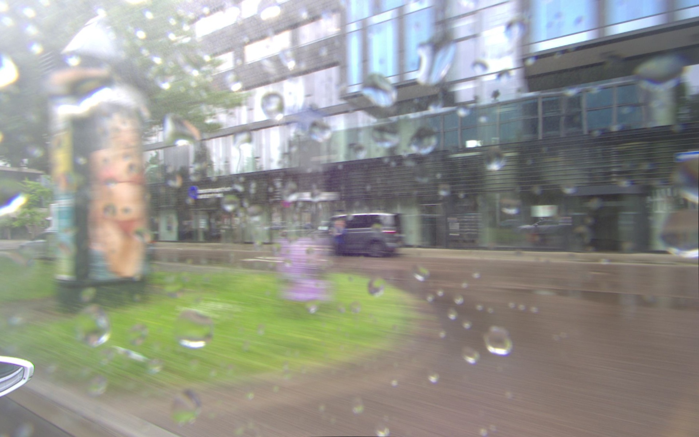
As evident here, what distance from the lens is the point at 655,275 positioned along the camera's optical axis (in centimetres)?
995

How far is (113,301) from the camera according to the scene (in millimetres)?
6406

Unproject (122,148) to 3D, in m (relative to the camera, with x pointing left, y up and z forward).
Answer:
(4.22, 1.36, 6.62)

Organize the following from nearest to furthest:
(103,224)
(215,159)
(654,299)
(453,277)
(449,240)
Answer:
1. (103,224)
2. (654,299)
3. (453,277)
4. (449,240)
5. (215,159)

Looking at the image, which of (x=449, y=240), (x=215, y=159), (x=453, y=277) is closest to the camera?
(x=453, y=277)

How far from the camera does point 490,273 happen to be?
10.7 meters

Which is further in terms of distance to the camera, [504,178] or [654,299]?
[504,178]

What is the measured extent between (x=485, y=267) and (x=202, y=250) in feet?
52.5

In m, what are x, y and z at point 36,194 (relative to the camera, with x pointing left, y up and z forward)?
(42.04, 3.98, 48.01)

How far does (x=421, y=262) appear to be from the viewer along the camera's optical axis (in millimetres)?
13777

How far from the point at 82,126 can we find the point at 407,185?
16.3 meters

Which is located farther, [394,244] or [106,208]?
[394,244]

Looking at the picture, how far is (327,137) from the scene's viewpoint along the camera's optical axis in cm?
540

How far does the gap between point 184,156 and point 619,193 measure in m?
29.7

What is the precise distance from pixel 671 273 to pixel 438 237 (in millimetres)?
12724

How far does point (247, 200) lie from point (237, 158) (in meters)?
3.20

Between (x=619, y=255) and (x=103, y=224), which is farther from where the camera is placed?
(x=619, y=255)

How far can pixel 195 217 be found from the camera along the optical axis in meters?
34.5

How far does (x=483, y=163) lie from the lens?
17708 mm

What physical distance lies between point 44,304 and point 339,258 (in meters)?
10.7

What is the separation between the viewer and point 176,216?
101ft

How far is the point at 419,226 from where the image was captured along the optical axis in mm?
19869

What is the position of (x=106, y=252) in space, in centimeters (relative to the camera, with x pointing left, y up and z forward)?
(437, -46, 642)
